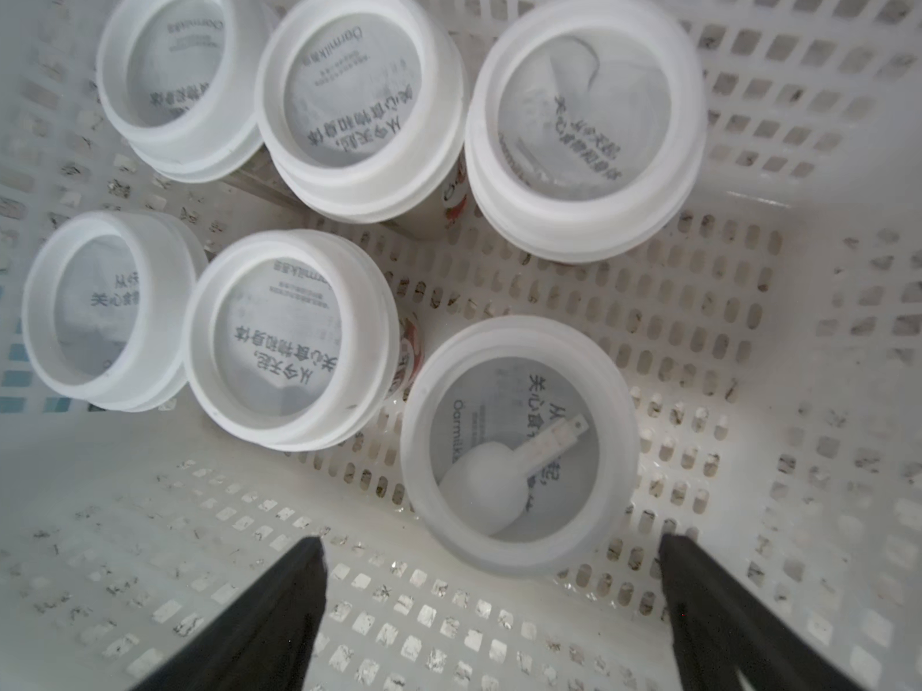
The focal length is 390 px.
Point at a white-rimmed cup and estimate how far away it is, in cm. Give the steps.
Position in the image: (574, 228)
Edges: (467, 131), (705, 131)
Apparent size = 705 - 467 = 238 px
Physical size ≈ 6.4 cm
Distance = focal length · physical size / apparent size = 390 · 6.4 / 238 = 10.5 cm
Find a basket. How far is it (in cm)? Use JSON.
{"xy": [812, 327], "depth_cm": 15.9}
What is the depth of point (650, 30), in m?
0.104
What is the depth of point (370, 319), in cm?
11.9
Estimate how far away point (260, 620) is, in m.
0.073
